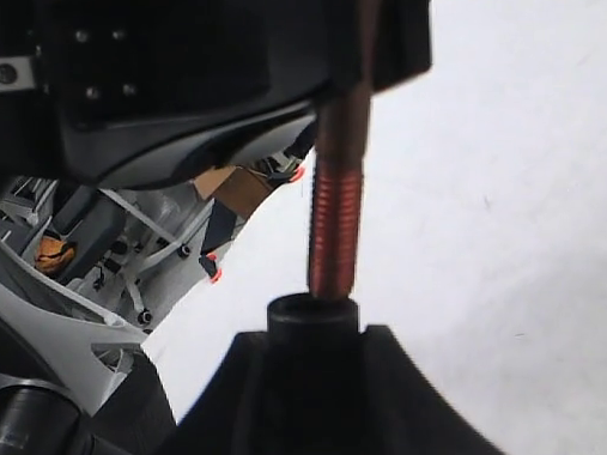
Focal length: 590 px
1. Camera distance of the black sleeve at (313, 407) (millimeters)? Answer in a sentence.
The black sleeve at (313, 407) appears at a camera distance of 106 millimeters.
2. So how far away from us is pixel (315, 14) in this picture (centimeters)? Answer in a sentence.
The distance between the lens and pixel (315, 14) is 10.6 centimeters.
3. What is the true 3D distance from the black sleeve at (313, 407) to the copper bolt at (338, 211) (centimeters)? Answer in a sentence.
The distance from the black sleeve at (313, 407) to the copper bolt at (338, 211) is 3.5 centimeters.
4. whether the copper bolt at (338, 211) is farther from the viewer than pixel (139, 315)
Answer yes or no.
No.
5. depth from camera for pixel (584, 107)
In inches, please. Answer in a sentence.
Relative to the camera, pixel (584, 107) sits at a depth of 17.5 inches.
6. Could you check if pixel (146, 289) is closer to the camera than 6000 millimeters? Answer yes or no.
Yes.
